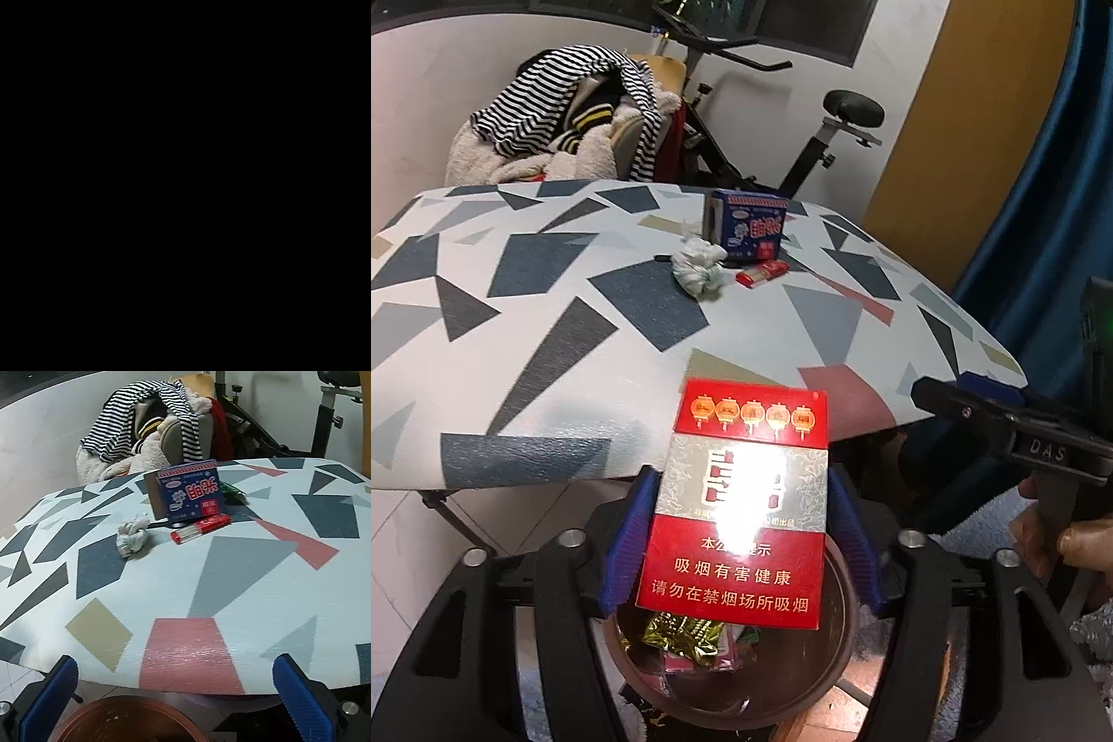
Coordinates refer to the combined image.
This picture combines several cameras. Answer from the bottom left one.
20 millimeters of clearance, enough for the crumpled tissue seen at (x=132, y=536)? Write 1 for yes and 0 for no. 0
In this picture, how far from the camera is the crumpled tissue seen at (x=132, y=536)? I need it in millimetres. 302
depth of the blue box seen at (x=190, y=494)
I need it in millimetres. 326
